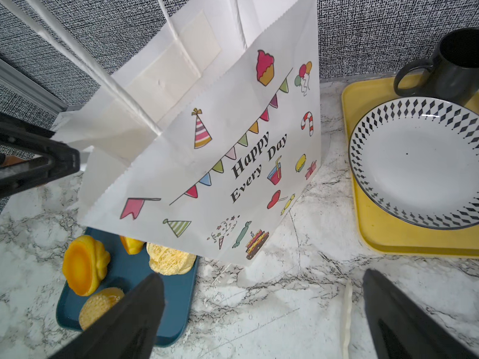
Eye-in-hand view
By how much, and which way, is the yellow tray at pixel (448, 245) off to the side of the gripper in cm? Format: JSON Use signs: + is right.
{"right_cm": 25.9}
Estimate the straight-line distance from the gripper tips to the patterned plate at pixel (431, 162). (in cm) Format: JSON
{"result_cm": 36.7}
